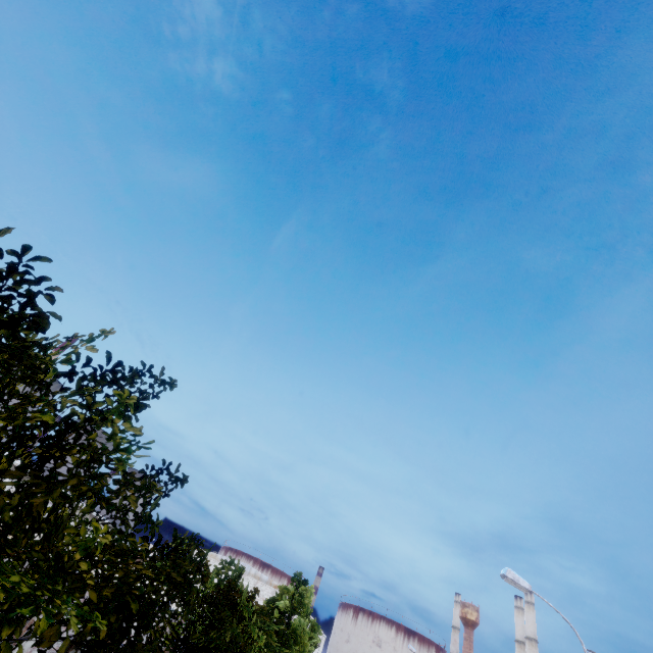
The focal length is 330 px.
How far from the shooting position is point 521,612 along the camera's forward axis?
251ft

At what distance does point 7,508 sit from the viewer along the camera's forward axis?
3633mm

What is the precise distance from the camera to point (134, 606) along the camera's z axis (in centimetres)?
366

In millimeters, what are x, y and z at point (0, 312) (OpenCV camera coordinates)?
(-3114, -132, 3119)

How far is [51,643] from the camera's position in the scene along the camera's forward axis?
10.0 feet

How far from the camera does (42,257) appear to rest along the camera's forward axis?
3883 mm

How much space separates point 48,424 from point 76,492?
842 millimetres

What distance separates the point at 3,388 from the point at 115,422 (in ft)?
5.04

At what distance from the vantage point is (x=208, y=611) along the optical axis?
11188mm

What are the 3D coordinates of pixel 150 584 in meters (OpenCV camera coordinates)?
(-1.73, 2.54, 3.21)

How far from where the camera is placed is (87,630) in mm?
3270

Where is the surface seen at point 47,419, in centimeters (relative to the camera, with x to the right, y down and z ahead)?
(-304, 102, 356)

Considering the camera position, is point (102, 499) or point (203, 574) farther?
point (203, 574)

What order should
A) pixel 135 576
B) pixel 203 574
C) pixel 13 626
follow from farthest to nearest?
1. pixel 203 574
2. pixel 135 576
3. pixel 13 626

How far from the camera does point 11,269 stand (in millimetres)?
3176

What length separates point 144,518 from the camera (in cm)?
585

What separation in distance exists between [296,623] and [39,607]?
27.9 meters

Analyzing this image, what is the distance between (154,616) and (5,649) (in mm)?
8796

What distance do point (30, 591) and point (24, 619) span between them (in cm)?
211

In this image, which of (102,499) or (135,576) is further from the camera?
(135,576)

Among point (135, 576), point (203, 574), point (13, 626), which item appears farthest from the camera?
point (203, 574)

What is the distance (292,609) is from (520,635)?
3308 inches
